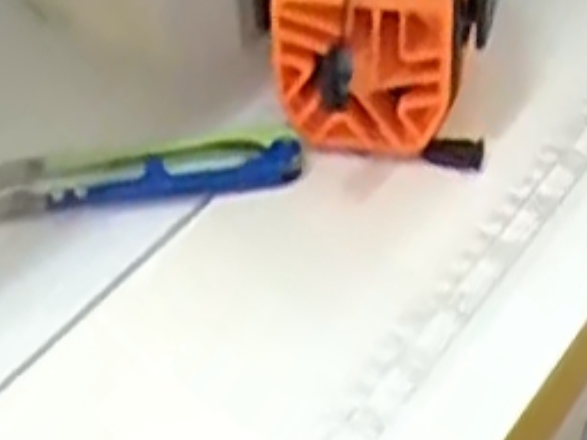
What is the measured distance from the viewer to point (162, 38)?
447 millimetres

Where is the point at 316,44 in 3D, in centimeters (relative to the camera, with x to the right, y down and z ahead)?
(0.7, -5.2, 39.7)

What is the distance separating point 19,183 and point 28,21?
3.69 inches

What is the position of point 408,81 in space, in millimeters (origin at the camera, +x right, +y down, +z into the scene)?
(35, -42, 403)

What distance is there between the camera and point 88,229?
1.334 feet

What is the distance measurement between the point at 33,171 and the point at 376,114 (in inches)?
4.26

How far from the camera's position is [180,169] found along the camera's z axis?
417 mm

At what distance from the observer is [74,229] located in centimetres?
40.6

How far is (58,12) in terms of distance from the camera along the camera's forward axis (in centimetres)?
48.4

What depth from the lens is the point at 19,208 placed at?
0.411 metres

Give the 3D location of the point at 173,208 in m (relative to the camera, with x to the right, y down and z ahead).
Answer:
(-0.036, -0.004, 0.409)

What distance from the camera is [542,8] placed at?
1.805 feet

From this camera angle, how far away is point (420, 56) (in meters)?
0.397

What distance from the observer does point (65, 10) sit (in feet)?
1.564
